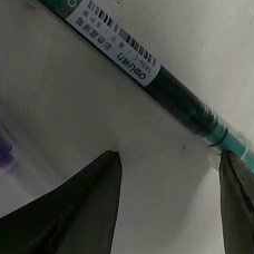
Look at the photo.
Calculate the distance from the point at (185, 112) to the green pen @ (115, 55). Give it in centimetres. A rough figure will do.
3 cm
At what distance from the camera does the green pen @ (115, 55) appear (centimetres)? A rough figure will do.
13 cm
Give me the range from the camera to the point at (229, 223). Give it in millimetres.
114 mm
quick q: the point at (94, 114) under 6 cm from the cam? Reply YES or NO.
NO
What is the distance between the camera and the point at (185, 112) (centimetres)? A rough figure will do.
14 cm
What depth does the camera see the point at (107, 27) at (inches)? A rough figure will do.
5 in
